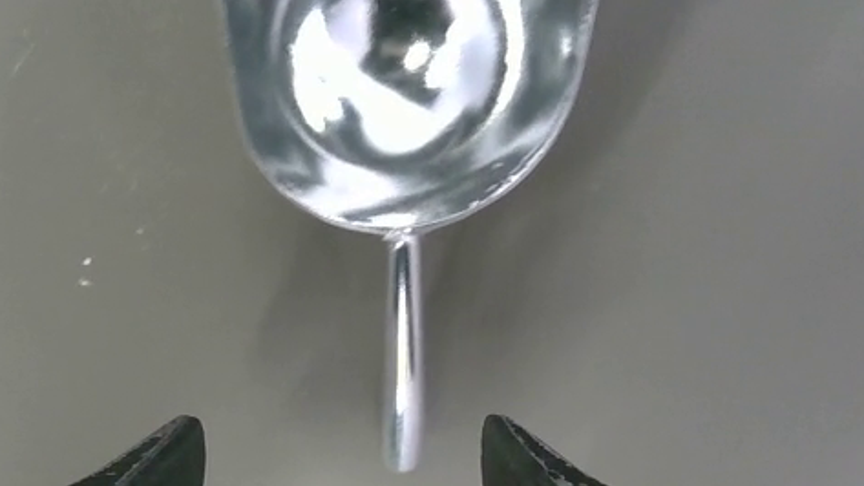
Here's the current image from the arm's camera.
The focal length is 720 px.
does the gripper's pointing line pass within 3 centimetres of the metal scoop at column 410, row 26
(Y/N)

N

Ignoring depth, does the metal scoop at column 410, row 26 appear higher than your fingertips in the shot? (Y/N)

Y

